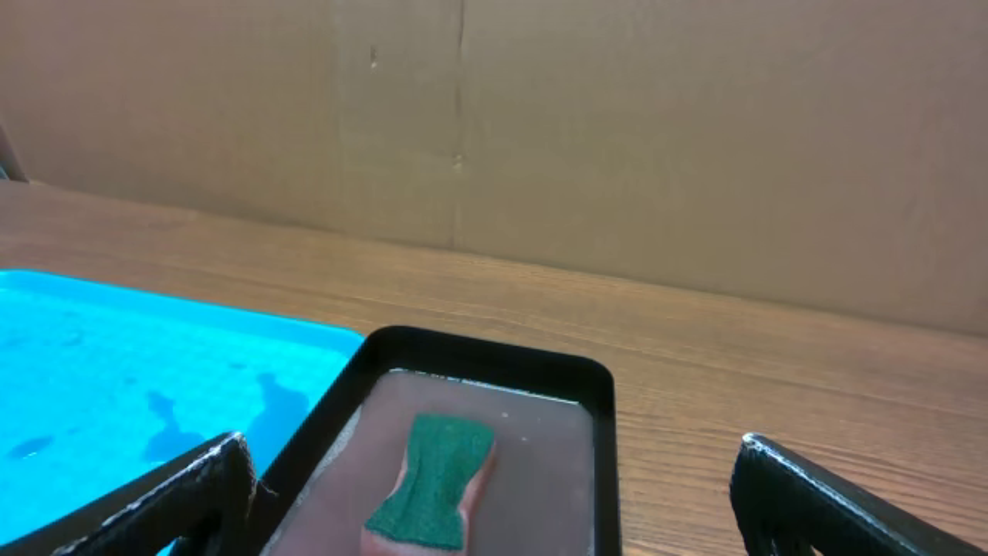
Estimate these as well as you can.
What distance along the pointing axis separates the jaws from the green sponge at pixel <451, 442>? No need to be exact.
7 inches
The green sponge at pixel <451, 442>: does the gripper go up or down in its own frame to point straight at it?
Down
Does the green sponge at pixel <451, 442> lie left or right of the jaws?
Left
